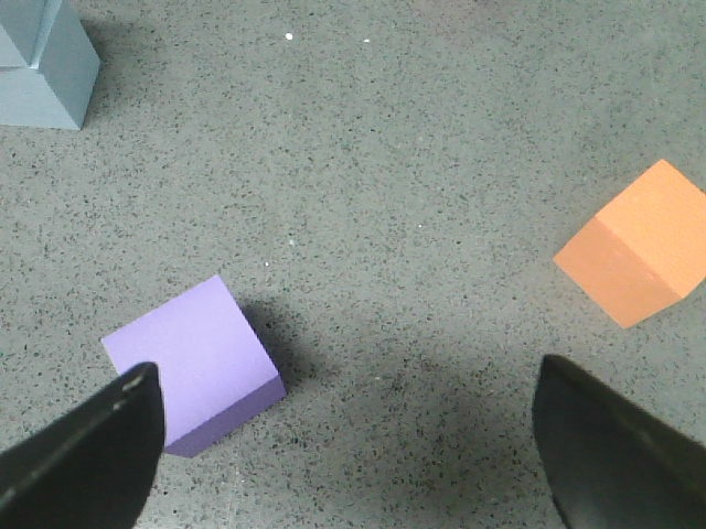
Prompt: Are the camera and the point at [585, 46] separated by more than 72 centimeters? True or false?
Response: false

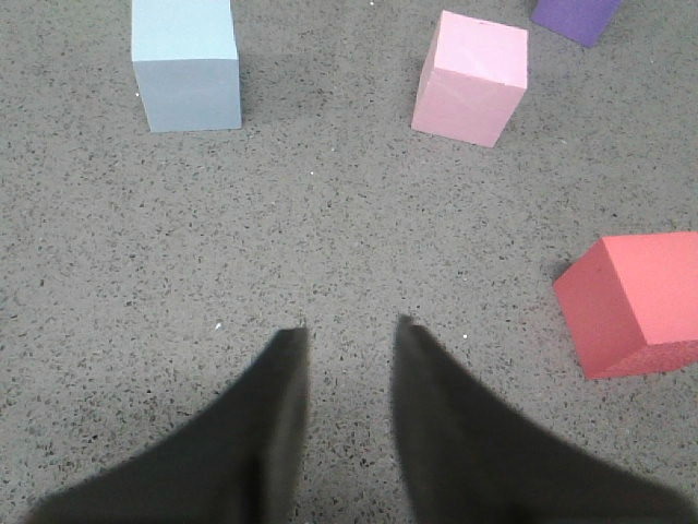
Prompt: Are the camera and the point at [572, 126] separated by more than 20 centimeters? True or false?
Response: true

